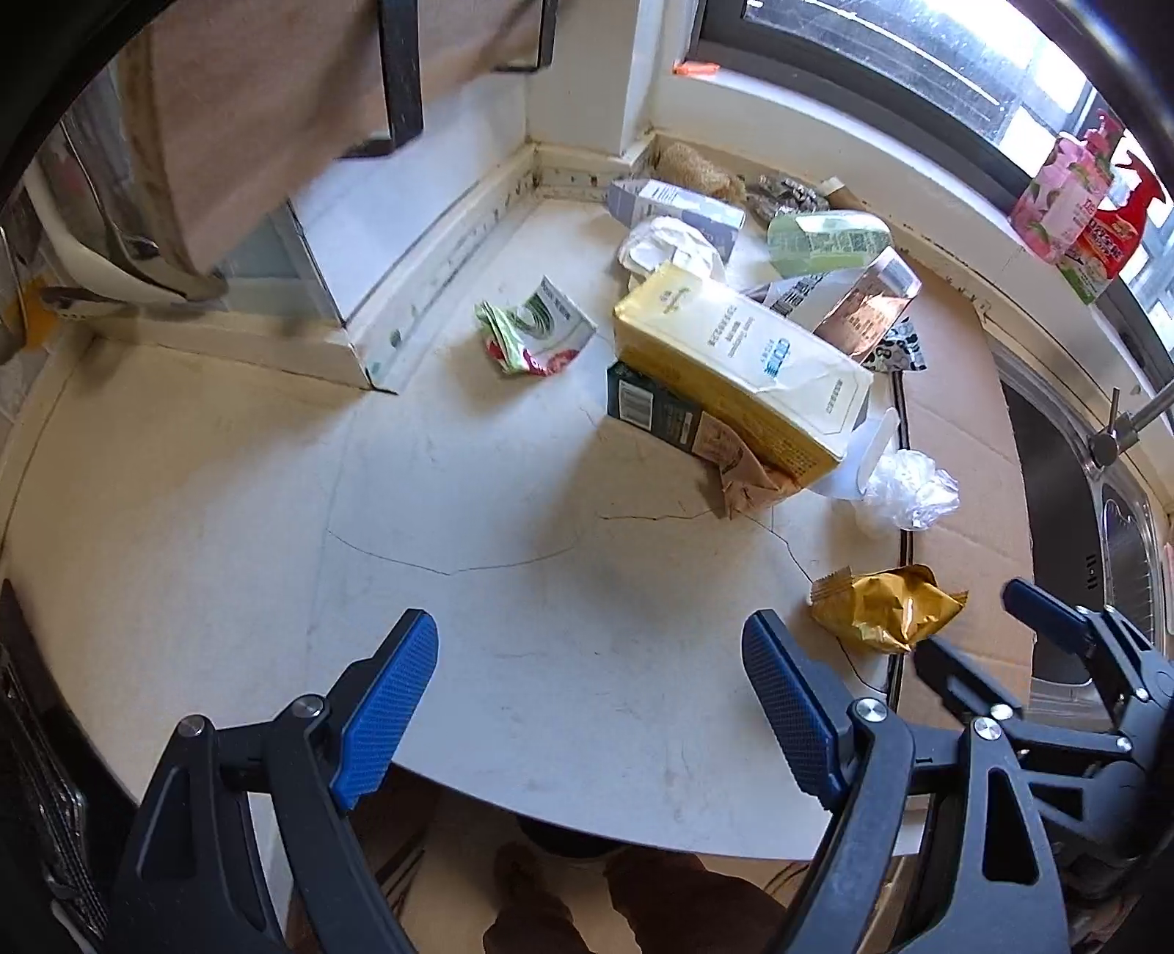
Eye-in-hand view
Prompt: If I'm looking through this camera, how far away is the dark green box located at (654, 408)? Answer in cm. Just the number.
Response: 22.1

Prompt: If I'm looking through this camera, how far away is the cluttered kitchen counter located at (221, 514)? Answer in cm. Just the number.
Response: 21.2

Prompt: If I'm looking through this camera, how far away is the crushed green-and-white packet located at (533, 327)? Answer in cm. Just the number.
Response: 26.8

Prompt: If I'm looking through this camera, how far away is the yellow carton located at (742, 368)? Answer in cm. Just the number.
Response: 17.4

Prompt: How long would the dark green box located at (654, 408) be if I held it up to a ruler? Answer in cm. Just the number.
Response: 5.2

